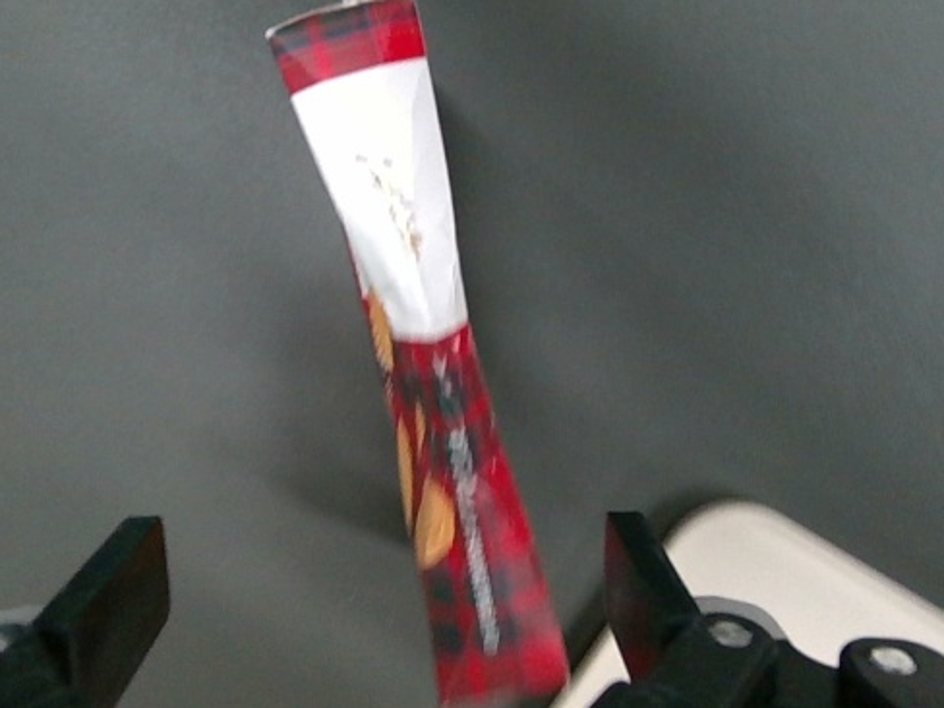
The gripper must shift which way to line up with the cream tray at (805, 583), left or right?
Easy: right.
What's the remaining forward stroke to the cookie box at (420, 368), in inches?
Approximately 2.1 inches.
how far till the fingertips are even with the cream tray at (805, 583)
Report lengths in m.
Still 0.154 meters.
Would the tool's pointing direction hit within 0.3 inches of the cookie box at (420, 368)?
no
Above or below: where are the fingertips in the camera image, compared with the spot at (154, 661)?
The fingertips appear above the spot at (154, 661) in the camera image.
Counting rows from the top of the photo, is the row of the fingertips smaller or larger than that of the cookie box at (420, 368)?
The row number is larger for the fingertips.
